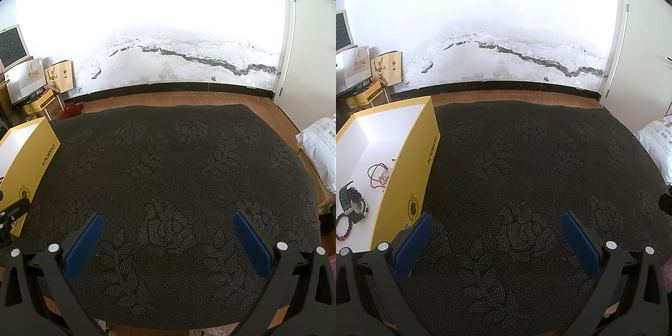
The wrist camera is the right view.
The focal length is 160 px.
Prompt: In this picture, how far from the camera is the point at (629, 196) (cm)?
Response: around 27.8 centimeters

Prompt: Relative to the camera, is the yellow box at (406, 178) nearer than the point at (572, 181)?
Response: yes

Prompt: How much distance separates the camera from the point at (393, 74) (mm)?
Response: around 1023 millimeters

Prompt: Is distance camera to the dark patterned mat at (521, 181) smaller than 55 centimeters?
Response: yes

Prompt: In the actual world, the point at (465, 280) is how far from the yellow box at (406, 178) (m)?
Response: around 0.165 meters

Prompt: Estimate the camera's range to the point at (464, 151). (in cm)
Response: around 32.8 centimeters

